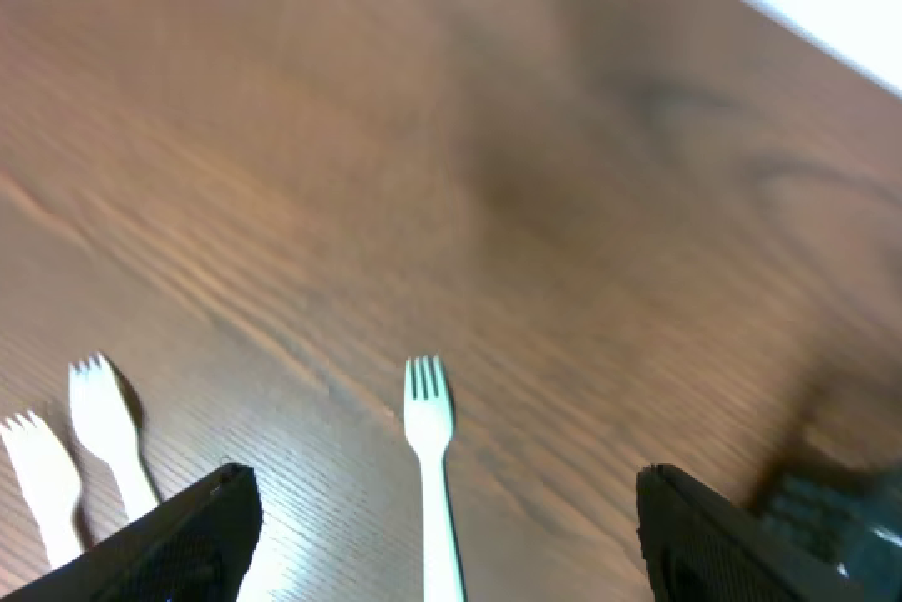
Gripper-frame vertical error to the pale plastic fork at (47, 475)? Down by 137 millimetres.
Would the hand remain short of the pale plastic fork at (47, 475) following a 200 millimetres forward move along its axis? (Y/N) N.
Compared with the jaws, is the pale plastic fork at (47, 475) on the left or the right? Left.
